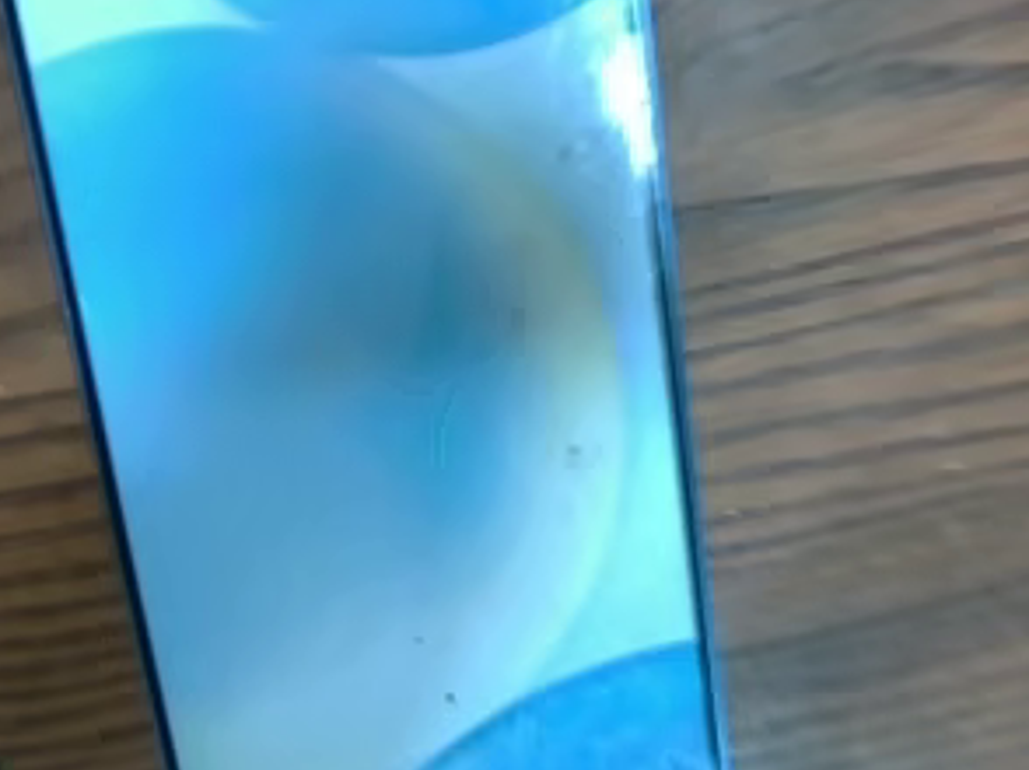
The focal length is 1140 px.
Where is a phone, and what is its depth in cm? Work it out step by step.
Position in the image: (341, 47)
Edge pixels: (109, 489), (685, 417)
Span in pixels = √((685 - 109)² + (489 - 417)²) = 580 px
True span ≈ 7.4 cm
Distance = focal length · true span / span in pixels = 1140 · 7.4 / 580 = 14.5 cm
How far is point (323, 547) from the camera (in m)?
0.146
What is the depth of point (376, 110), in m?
0.136
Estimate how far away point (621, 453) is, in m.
0.145
